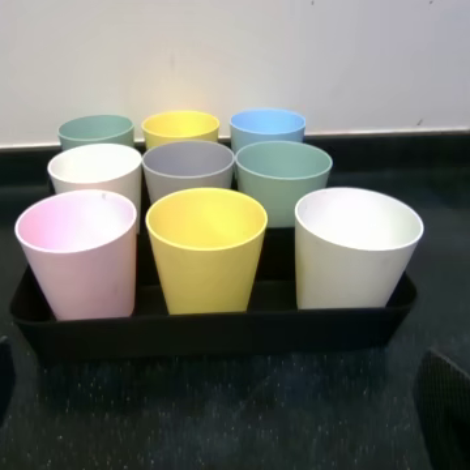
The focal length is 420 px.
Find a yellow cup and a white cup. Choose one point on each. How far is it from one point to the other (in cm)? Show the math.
Yellow cup: at (172, 123), depth ≈ 47.1 cm
White cup: at (359, 229), depth ≈ 29.5 cm
Offset in the image plane ≈ 18.3 cm
Depth offset = 47.1 - 29.5 = 17.6 cm
Total distance = √(offset in the image plane² + depth offset²) = √(18.3² + 17.6²) = 25.4 cm
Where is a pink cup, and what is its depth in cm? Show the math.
Position in the image: (75, 227)
Edge pixels: (75, 191), (75, 319)
Size in the image = 319 - 191 = 128 px
Actual size ≈ 8.7 cm
Distance = focal length × actual size / size in the image = 420 × 8.7 / 128 = 28.5 cm
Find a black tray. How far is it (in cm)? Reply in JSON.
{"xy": [277, 328], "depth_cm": 26.7}
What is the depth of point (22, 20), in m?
0.45
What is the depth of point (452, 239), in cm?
40.0
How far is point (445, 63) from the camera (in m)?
0.48
